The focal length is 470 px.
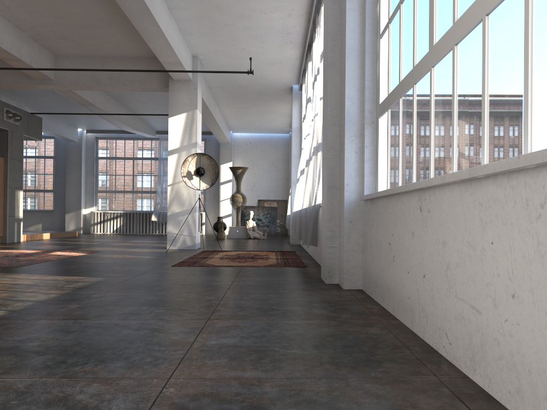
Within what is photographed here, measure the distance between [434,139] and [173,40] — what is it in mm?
6367

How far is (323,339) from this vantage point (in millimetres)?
2558

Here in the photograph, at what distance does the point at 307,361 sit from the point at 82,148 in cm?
1815

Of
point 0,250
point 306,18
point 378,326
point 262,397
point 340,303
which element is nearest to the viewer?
point 262,397

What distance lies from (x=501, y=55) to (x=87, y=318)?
2.76m

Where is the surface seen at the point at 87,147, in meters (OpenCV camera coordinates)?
(-8.03, -2.66, 18.40)

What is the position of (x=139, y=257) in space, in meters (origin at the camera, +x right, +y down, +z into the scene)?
(-2.52, 0.68, 7.73)

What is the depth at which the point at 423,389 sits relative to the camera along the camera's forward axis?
1.82 meters

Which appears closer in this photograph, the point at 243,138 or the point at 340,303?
the point at 340,303

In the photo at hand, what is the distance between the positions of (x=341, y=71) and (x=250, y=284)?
229cm

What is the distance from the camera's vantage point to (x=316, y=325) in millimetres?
2888

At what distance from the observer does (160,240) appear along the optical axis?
13.3 meters

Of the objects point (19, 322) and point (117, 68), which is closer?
point (19, 322)

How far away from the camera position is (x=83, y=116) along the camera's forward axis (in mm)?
15602

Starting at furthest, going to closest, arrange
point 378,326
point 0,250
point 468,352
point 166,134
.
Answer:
point 166,134
point 0,250
point 378,326
point 468,352

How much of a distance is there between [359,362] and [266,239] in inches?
489

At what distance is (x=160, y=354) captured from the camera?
225 centimetres

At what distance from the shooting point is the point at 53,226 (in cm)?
1833

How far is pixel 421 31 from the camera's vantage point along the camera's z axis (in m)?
3.05

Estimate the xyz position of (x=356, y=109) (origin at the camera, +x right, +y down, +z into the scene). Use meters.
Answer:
(0.58, -0.99, 4.41)

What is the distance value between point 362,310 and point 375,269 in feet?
1.68

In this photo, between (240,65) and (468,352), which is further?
(240,65)

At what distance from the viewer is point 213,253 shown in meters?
8.62
